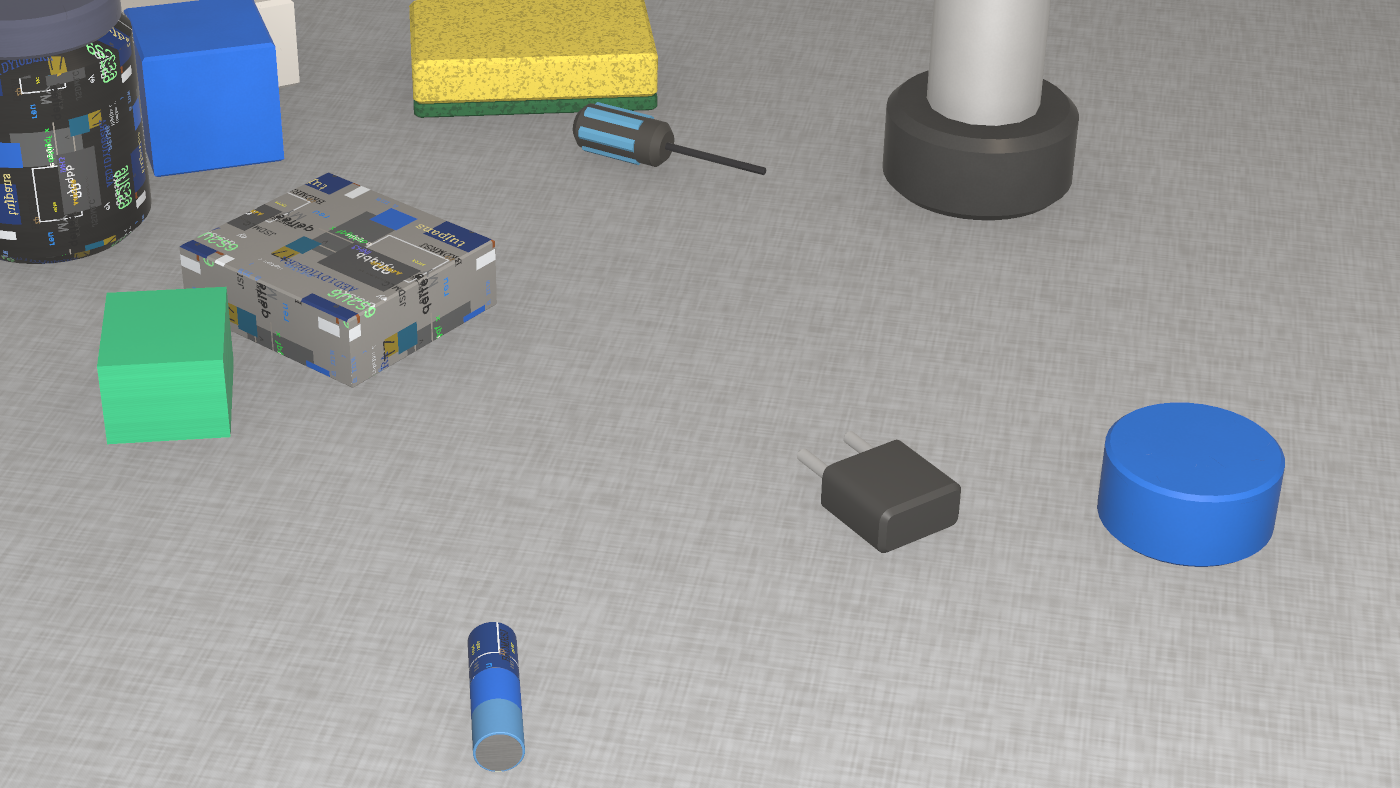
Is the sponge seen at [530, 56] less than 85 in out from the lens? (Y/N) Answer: Y
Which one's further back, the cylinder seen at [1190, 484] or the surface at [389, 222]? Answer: the surface at [389, 222]
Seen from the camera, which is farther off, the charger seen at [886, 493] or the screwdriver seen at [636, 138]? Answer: the screwdriver
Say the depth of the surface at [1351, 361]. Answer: 34.4 in
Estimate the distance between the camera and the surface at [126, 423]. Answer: 31.9 in
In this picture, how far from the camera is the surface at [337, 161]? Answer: 39.0 in
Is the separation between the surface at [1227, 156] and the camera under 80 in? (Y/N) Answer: Y
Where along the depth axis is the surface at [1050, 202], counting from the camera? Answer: 37.9 in
